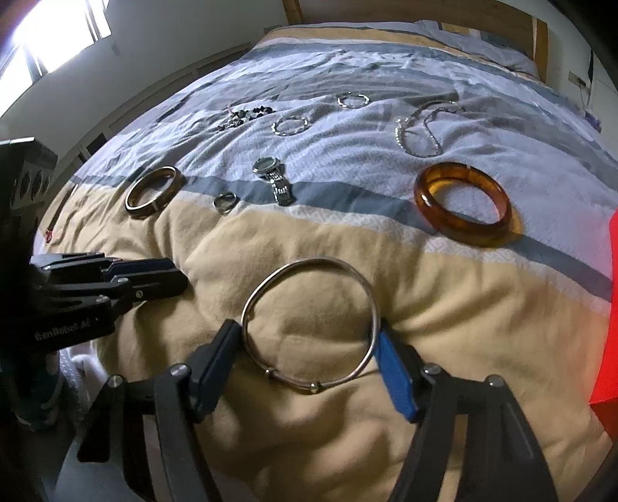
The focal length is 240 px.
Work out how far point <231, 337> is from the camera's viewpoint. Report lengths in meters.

0.10 m

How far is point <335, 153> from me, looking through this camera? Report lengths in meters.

0.18 m

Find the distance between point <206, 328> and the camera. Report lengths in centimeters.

11 cm

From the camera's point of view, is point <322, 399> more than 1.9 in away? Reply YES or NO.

YES

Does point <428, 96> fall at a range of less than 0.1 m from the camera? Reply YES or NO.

NO

